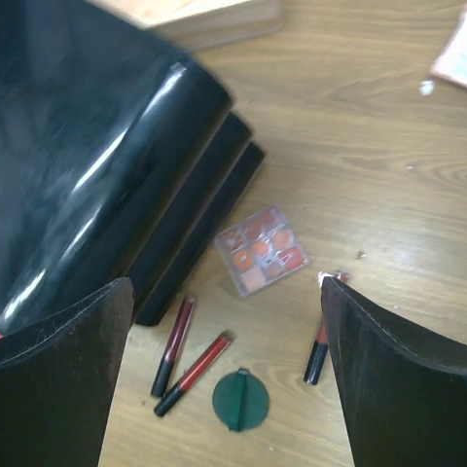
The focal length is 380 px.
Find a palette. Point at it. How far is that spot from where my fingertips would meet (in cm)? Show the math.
Where the fingertips would meet: pixel (225, 286), depth ≈ 14.9 cm
Palette: pixel (261, 250), depth ≈ 36.4 cm
Forward = object depth − fingertip depth = 36.4 − 14.9 = 21.5 cm
Right of the fingertips ≈ 2.5 cm
Down from the fingertips ≈ -0.5 cm
Straight-line distance = √(forward² + right² + down²) = √(21.5² + 2.5² + (-0.5)²) = 21.7 cm
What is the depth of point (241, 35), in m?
0.39
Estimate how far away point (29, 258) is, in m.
0.21
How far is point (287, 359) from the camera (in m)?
0.35
